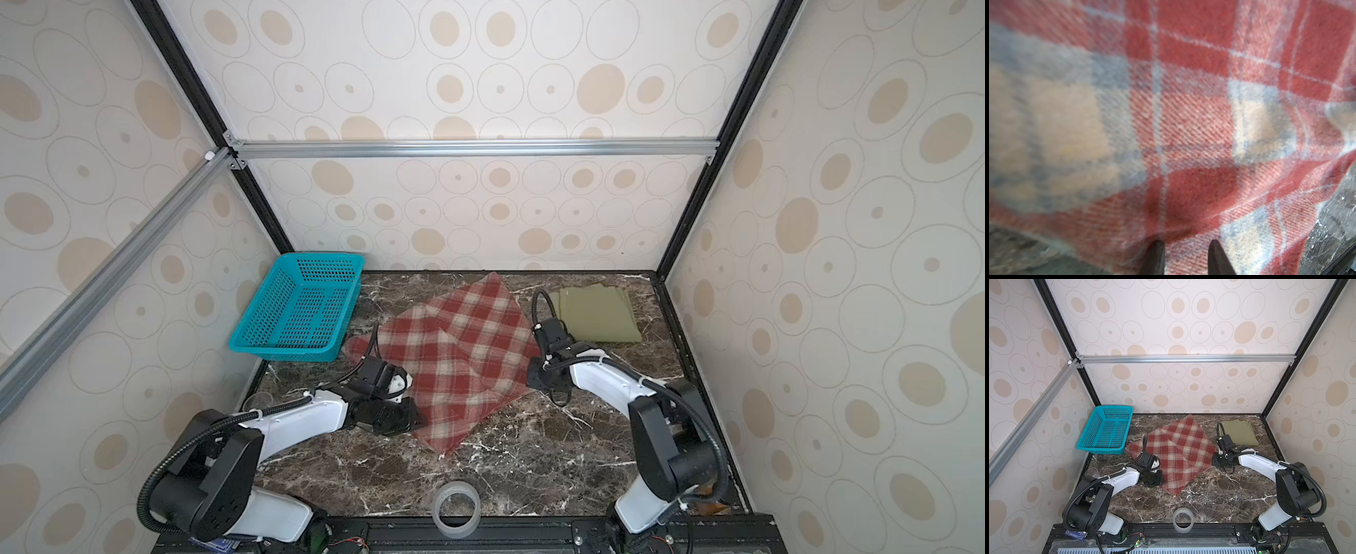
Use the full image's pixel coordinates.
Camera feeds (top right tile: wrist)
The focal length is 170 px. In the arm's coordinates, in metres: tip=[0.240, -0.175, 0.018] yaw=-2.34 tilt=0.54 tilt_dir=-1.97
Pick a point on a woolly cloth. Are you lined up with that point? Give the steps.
Woolly cloth: pixel (1182, 119)
Going straight down, the gripper lands at: (1177, 239)
Error right in the image: about 0.000 m
Error up in the image: about 0.066 m
Image right, in the arm's axes = (cos(yaw), sin(yaw)) = (cos(-2.34), sin(-2.34)) = (-0.696, -0.718)
Image up, in the arm's axes = (-sin(yaw), cos(yaw)) = (0.718, -0.696)
Move = error right * image right + error up * image up = 0.000 * (-0.696, -0.718) + 0.066 * (0.718, -0.696) = (0.047, -0.046) m
Target = tip + move = (0.240, -0.175) + (0.047, -0.046) = (0.287, -0.221) m
Distance to move = sqrt(0.047^2 + (-0.046)^2) = 0.066 m
Lined up (within 0.02 m)? 0.066 >= 0.02, so no
